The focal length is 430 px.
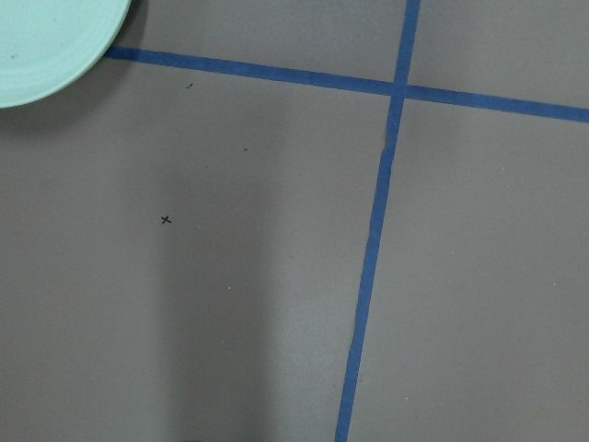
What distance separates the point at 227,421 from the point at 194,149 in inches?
8.92

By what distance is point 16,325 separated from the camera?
357mm

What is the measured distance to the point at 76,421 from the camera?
0.36 m

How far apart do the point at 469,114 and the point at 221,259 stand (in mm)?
223

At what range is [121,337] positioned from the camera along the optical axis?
1.162 ft

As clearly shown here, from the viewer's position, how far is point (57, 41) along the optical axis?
1.065 ft

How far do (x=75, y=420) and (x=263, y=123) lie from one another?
29.8cm

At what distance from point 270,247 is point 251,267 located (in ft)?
0.07

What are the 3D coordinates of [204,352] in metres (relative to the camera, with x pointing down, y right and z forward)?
(0.110, -0.075, 0.352)

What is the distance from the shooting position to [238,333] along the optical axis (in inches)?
13.74

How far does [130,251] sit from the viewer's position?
0.35 meters

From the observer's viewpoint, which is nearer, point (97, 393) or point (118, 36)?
point (118, 36)

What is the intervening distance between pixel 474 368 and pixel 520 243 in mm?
107

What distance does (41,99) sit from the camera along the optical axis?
337mm

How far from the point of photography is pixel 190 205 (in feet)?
1.12

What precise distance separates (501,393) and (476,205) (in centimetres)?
15.4

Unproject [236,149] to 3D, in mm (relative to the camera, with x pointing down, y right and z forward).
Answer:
(-55, -46, 334)

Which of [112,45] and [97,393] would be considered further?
[97,393]

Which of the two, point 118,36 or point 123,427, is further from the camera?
point 123,427

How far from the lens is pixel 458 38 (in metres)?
0.32

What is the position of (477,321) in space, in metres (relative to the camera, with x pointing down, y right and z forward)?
(0.081, 0.144, 0.338)
